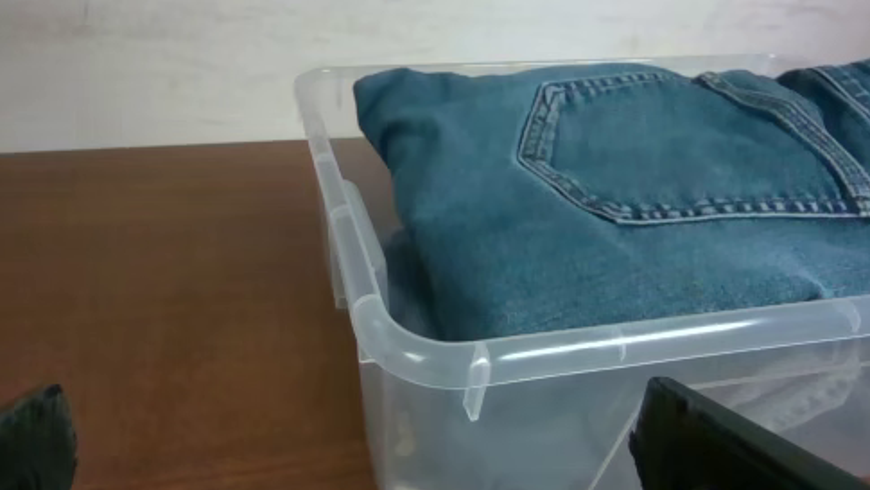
Operator: Given the gripper's current pointing direction, how far ahead of the fingertips is the container located at column 476, row 402 in cm?
Robot: 6.1 cm.
Operator: tcp to the jeans located at column 646, row 189 along the approach axis, how far
In cm, please.
Robot: 19.4 cm.
Operator: How far does the jeans located at column 646, row 189 sit to either side of the jaws in cm?
Robot: 14.3 cm right.
Operator: In image terms, is the container located at column 476, row 402 left of the end effector?
Robot: No.
